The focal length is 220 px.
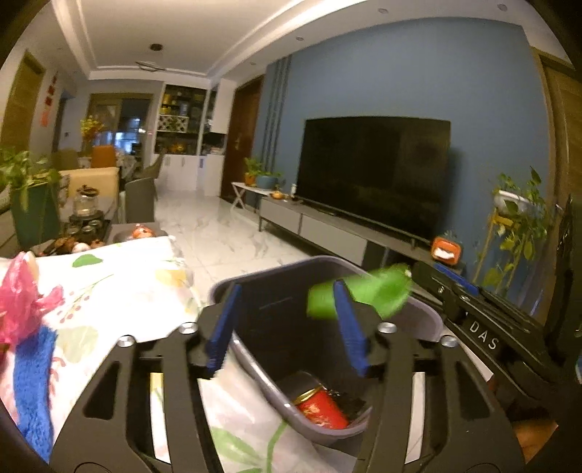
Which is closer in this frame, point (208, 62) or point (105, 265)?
point (105, 265)

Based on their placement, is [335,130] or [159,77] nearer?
[335,130]

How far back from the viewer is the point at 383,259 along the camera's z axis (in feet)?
4.21

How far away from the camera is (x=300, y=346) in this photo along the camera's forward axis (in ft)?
1.20

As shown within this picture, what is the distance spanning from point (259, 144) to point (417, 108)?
7.622 ft

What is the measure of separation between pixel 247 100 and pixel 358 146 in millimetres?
2690

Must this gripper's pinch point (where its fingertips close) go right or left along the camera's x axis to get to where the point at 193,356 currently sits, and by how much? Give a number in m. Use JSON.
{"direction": "left", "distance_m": 0.031}

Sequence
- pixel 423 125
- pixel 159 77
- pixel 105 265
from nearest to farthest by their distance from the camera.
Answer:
pixel 105 265
pixel 423 125
pixel 159 77

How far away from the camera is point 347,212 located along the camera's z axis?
5.923 ft

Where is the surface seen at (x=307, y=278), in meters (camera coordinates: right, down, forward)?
(0.030, 0.070, 0.346)

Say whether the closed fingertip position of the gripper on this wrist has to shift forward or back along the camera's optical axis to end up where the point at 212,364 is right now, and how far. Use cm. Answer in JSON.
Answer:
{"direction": "back", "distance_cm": 7.2}

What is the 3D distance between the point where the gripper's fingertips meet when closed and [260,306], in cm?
19.0

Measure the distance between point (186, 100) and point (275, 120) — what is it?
262.1 centimetres

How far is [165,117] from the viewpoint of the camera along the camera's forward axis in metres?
3.64

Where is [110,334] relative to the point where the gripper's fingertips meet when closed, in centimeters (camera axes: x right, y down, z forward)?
(-18.7, 7.0, 2.7)

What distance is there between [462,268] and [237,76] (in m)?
4.43

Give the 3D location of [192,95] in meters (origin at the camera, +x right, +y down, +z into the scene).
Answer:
(-2.074, -3.002, 3.771)

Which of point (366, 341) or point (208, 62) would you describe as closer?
point (366, 341)

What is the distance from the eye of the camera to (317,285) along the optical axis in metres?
0.35

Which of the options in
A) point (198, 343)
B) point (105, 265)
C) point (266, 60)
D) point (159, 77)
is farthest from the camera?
point (159, 77)

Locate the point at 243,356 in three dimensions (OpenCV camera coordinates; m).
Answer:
(-0.040, 0.107, 0.170)

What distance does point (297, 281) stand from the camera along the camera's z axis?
1.099ft

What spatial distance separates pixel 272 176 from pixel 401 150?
1.60 m

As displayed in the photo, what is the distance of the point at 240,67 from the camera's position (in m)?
2.93

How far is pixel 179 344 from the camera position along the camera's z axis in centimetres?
6.1

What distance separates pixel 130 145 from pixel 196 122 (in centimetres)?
150.8

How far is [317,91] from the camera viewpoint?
81.53 inches
